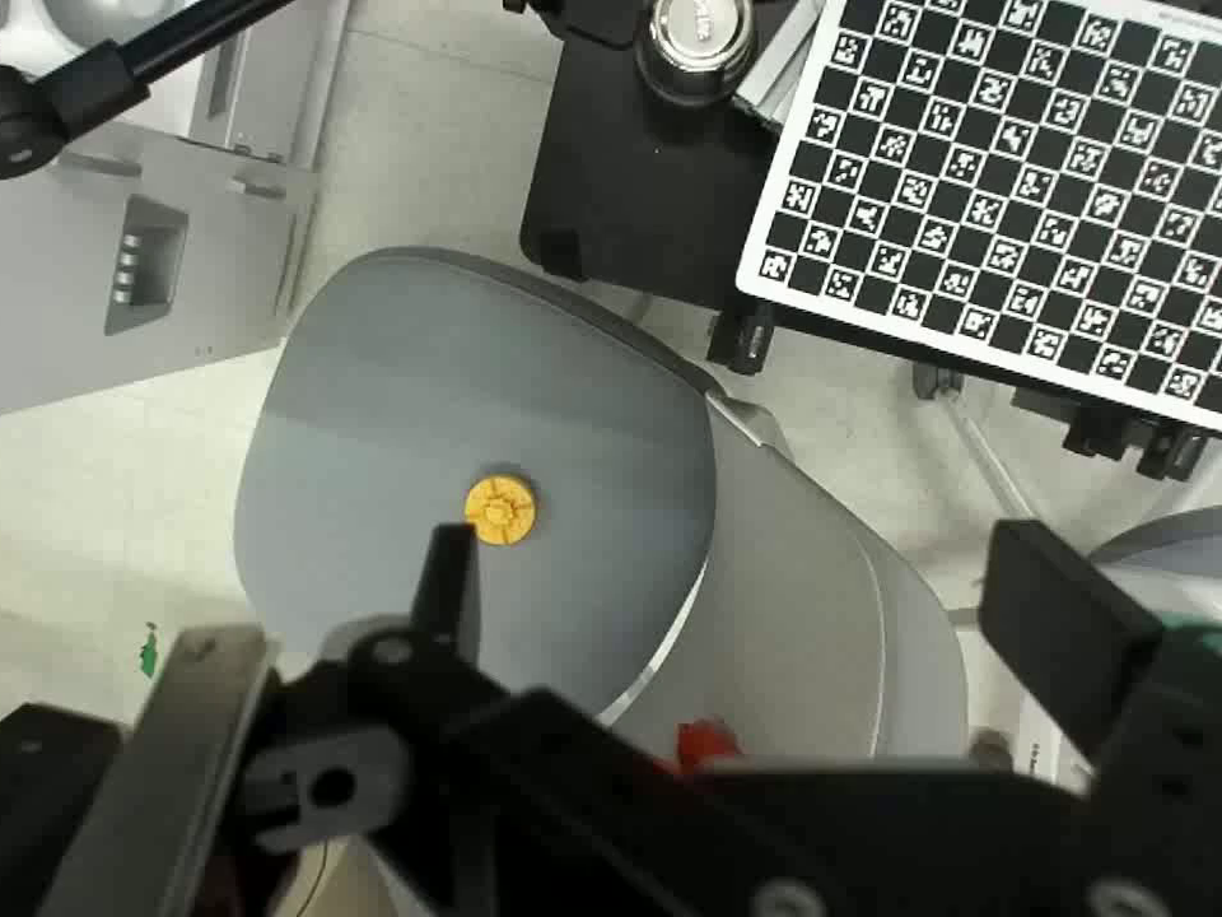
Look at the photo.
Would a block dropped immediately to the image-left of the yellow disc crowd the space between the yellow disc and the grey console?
yes
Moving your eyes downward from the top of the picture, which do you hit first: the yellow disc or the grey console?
the grey console
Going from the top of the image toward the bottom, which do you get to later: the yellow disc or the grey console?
the yellow disc
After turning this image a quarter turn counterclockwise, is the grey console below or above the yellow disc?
below
